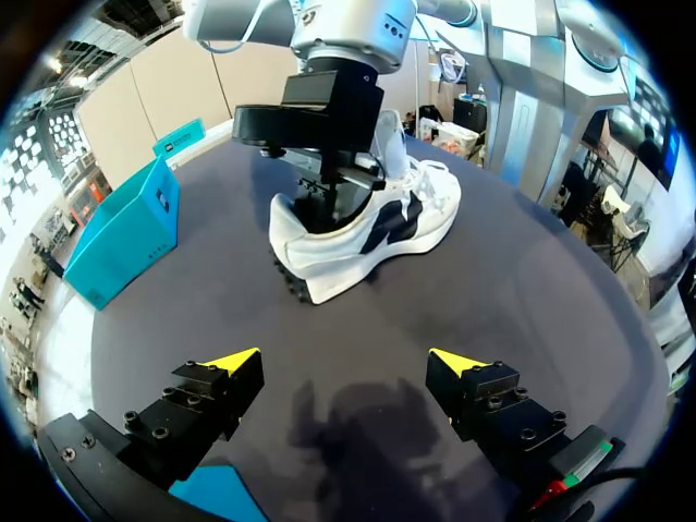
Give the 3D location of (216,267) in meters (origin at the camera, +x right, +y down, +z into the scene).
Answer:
(-0.209, 0.010, 0.324)

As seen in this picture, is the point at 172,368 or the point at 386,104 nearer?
the point at 172,368

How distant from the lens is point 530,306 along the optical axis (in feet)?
0.729

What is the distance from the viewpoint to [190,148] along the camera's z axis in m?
1.200

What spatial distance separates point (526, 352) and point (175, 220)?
26.99 inches

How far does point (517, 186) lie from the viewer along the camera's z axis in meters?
0.590

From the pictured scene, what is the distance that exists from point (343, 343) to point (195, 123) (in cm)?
176.5

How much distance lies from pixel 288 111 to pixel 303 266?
5.87 inches

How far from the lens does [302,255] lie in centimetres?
22.5

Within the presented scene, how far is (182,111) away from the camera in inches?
53.18

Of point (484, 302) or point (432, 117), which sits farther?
point (432, 117)

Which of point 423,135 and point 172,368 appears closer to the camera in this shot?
point 172,368

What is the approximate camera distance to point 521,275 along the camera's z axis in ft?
0.831

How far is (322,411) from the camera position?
18.7 cm

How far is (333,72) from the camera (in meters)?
0.122

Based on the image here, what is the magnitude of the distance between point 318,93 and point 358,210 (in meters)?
0.124

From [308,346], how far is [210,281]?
0.193 metres

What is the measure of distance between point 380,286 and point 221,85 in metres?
2.254

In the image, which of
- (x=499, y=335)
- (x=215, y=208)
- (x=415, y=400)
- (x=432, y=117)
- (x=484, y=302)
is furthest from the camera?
(x=432, y=117)

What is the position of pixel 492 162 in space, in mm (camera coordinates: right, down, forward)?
(539, -367, 678)

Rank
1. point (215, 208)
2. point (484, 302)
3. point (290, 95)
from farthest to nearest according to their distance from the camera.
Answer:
1. point (215, 208)
2. point (484, 302)
3. point (290, 95)

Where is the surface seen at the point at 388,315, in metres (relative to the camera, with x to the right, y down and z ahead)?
(0.045, 0.060, 0.247)

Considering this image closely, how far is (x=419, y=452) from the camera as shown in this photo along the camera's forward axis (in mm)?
149
